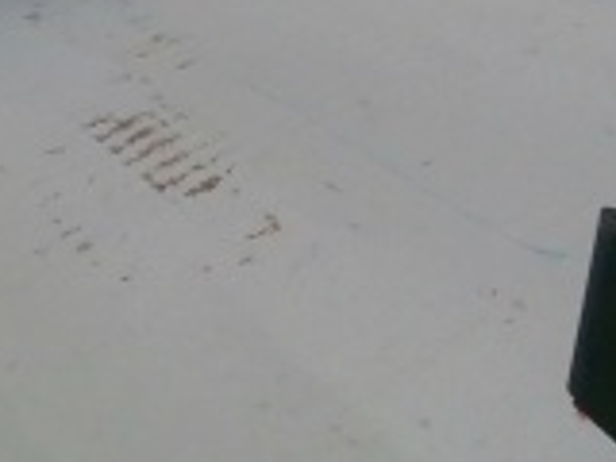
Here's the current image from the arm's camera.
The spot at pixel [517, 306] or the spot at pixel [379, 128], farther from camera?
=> the spot at pixel [379, 128]
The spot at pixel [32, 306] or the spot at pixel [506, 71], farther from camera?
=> the spot at pixel [506, 71]
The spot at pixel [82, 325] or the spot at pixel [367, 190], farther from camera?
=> the spot at pixel [367, 190]
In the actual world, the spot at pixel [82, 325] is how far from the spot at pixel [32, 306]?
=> 23 mm
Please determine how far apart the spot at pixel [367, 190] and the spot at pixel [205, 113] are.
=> 91 mm
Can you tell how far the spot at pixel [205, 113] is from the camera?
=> 400 mm
